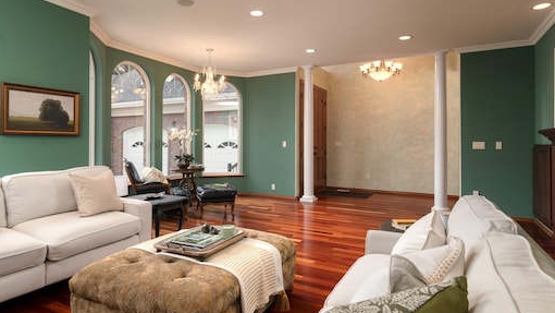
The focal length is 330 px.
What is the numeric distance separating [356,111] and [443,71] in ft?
9.52

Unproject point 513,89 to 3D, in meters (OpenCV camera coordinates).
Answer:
(3.56, -1.00, 4.85)

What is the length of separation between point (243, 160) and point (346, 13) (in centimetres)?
422

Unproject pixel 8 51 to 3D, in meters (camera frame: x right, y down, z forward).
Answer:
(-2.57, -1.00, 3.34)

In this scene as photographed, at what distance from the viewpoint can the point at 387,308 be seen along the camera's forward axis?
2.24 feet

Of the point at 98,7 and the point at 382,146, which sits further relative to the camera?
the point at 382,146

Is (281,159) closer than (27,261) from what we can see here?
No

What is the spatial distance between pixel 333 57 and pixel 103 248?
471 cm

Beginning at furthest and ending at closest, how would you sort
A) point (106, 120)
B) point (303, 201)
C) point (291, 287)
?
point (303, 201)
point (106, 120)
point (291, 287)

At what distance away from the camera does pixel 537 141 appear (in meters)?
4.58

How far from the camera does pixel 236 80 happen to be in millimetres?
7339

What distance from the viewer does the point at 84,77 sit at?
4.02m

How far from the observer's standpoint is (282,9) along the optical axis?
12.6 feet

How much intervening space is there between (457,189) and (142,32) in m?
6.54

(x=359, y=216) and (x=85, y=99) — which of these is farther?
(x=359, y=216)

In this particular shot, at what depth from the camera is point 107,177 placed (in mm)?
3309

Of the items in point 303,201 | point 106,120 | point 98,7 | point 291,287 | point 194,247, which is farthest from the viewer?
point 303,201

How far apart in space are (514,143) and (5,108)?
6.36 metres

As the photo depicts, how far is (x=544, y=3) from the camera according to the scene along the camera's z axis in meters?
3.56

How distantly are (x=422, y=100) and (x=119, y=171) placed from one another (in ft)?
20.5

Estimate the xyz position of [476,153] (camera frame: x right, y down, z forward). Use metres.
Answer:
(3.18, -0.05, 5.14)

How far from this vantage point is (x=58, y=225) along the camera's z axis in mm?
2672

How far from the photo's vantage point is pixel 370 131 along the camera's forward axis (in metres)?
7.92
